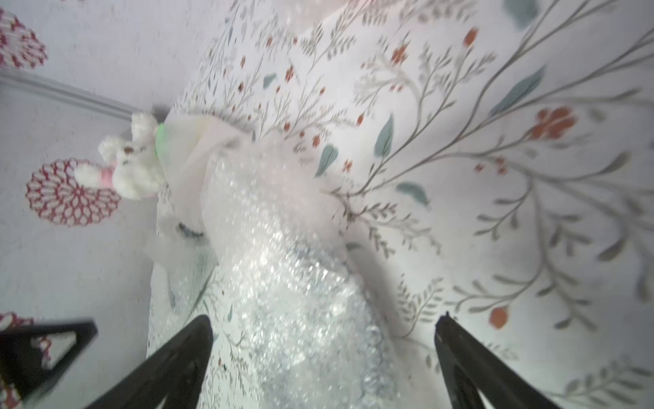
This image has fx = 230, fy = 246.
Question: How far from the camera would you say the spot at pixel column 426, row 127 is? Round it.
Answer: 15 cm

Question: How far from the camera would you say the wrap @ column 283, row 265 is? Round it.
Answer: 18 cm

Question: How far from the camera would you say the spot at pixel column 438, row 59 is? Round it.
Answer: 15 cm

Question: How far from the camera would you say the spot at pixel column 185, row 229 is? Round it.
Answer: 32 cm

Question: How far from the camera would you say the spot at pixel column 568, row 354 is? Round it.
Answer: 10 cm

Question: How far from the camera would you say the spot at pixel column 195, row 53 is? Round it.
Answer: 56 cm

